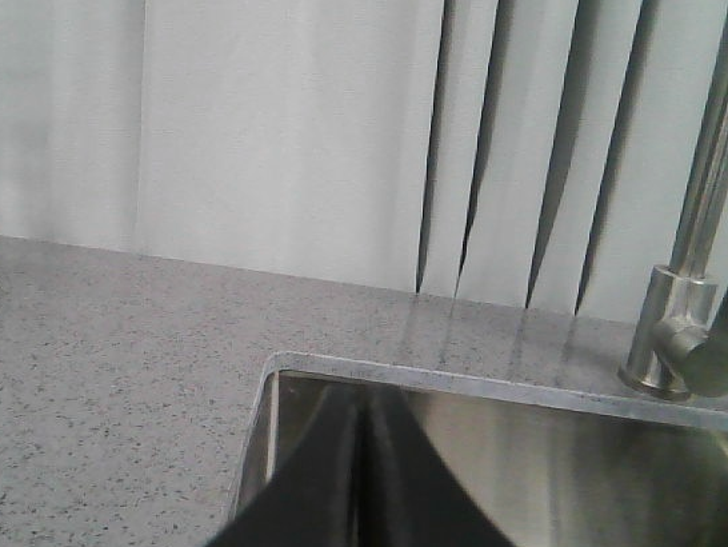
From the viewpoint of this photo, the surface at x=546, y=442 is 48.4 cm away.
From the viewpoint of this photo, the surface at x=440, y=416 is 47.6 cm away.
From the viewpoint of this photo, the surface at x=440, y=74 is 57.2 cm away.
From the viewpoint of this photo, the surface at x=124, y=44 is 55.6 cm away.
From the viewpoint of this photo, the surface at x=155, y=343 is 44.3 cm away.
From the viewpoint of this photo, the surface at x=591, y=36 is 56.5 cm away.
